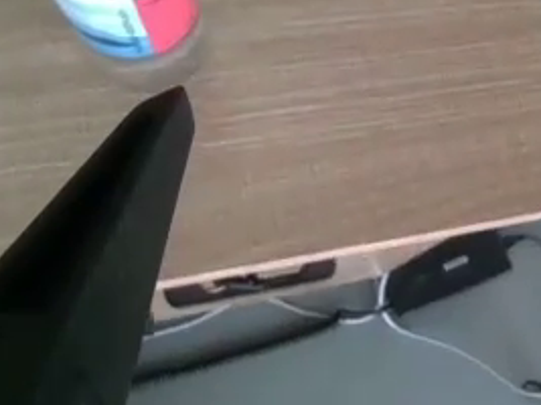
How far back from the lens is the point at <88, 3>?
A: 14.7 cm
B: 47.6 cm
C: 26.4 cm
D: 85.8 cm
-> C
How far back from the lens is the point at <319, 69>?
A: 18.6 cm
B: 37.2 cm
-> B
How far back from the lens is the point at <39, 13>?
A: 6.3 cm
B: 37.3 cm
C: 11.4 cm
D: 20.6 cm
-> B
